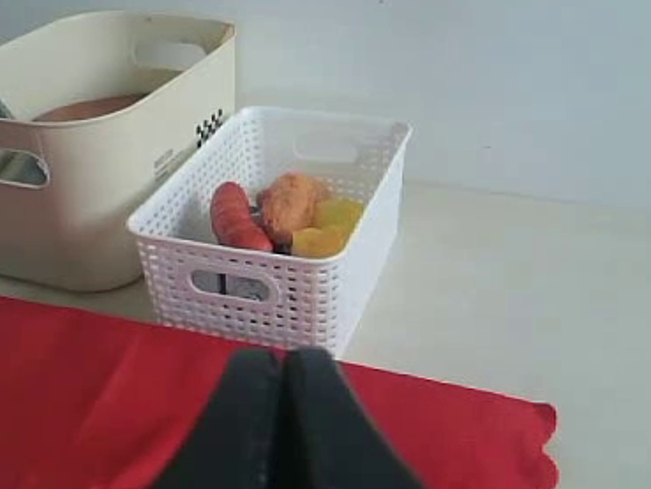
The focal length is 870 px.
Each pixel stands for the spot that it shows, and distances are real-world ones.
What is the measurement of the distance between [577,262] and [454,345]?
145 millimetres

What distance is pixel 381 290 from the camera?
25.29 inches

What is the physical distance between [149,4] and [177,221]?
0.28m

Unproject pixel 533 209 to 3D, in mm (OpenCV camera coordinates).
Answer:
(174, -30, 743)

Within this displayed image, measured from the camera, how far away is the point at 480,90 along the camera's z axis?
0.72 m

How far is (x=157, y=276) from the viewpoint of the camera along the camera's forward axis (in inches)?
22.05

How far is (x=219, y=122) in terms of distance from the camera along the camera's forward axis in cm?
71.3

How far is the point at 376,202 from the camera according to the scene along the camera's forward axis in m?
0.59

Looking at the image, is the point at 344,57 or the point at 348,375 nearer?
the point at 348,375

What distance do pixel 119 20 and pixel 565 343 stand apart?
1.580ft

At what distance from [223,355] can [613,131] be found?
36.6 cm

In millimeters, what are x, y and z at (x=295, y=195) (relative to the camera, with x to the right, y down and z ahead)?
(-21, -35, 617)

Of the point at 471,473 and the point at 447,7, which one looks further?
the point at 447,7

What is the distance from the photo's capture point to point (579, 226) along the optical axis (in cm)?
71.6

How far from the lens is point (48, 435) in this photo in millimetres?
512

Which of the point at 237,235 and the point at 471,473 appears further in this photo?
the point at 237,235

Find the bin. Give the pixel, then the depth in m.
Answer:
[87,207], 0.594 m

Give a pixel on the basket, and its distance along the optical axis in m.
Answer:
(279,285), 0.529 m

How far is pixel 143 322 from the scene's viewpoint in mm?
583
